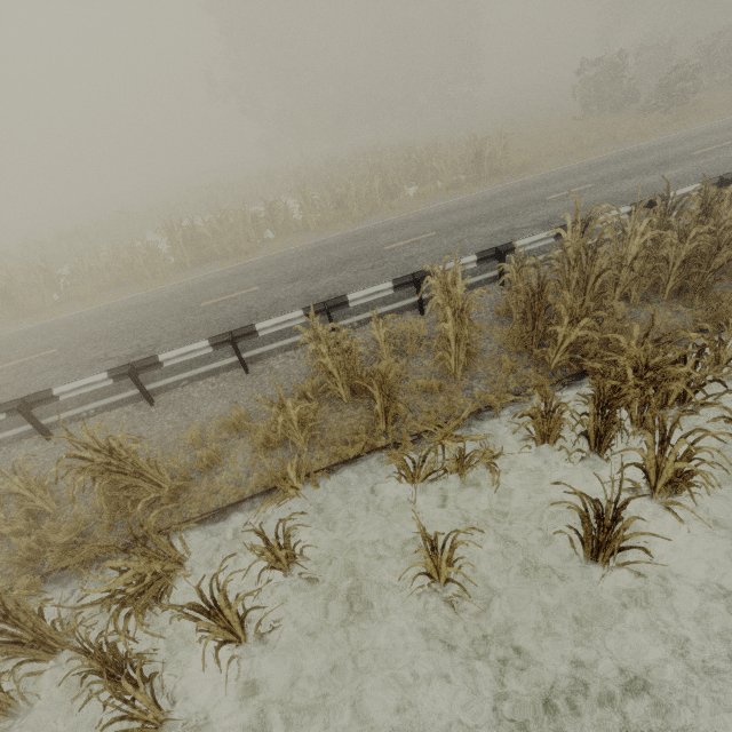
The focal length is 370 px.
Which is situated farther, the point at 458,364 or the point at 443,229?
the point at 443,229

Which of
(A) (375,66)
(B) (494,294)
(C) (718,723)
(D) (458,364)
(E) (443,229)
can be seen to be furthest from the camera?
(A) (375,66)

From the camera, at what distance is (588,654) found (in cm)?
369

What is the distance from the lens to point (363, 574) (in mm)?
4770

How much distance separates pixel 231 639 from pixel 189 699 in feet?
3.36

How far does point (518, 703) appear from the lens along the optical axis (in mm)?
3512

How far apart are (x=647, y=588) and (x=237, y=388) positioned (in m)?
6.95

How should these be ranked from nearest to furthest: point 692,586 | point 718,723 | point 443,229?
1. point 718,723
2. point 692,586
3. point 443,229

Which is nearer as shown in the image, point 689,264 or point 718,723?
point 718,723

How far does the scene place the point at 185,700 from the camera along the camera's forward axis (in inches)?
160

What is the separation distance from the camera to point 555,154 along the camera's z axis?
18281 mm

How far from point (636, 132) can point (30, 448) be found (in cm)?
2633

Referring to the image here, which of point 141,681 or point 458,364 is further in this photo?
point 458,364

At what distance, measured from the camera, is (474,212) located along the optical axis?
502 inches

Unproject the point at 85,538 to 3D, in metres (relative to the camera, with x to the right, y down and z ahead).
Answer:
(-4.04, 2.48, 5.27)

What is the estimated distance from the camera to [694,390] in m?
5.02

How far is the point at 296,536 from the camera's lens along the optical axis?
5.28 metres

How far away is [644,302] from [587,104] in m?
25.1
